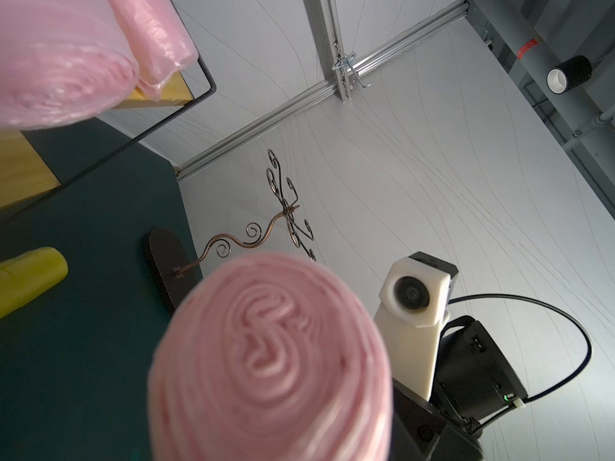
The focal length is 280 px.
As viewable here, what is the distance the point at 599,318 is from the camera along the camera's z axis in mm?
585

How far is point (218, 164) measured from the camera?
923mm

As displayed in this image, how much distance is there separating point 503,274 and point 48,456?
0.821 metres

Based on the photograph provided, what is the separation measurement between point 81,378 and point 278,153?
674 millimetres

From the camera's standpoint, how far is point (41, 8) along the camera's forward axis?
0.227ft

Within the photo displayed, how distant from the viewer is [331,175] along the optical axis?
2.649 ft

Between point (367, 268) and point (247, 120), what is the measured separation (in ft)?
1.802

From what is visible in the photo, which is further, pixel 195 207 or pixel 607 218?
pixel 195 207

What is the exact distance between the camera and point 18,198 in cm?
24.5

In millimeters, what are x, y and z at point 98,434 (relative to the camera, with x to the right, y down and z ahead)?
(-291, 266, 387)

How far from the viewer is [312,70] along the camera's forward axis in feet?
2.611

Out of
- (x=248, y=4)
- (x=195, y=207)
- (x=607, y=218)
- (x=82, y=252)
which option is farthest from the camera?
(x=195, y=207)

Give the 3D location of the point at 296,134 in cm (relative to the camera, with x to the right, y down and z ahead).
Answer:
(-3.4, -27.4, 86.7)

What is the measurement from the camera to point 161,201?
29.45 inches

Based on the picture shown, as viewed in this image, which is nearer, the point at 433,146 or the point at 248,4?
the point at 248,4

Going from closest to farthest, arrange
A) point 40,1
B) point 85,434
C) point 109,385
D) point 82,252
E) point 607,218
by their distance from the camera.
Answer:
point 40,1 < point 85,434 < point 109,385 < point 82,252 < point 607,218

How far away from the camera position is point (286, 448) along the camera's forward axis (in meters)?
0.062

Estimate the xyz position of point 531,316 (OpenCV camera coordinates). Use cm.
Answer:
(47.0, 16.8, 61.6)

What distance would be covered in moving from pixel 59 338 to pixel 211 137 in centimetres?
64.6

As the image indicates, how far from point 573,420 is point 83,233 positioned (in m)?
0.971

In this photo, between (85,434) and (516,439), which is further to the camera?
(516,439)

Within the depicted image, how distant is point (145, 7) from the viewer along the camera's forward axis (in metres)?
0.141

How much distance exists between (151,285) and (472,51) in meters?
0.962
